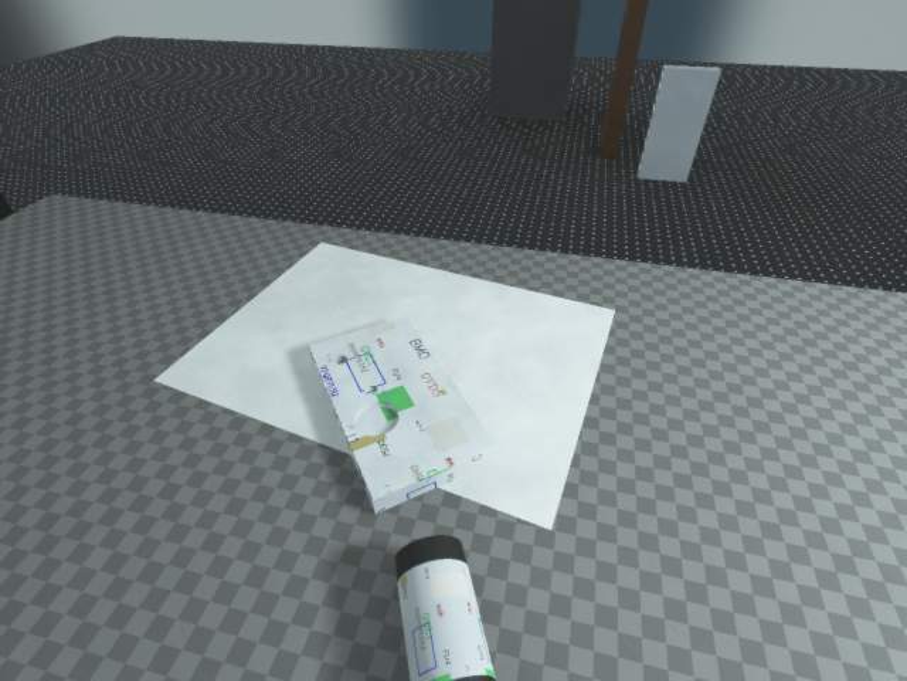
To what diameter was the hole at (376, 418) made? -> ~1.4 inches
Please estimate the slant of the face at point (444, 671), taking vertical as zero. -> ~78°
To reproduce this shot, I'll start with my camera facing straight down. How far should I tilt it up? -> ~49°
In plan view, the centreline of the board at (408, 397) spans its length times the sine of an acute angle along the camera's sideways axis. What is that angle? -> ~26°
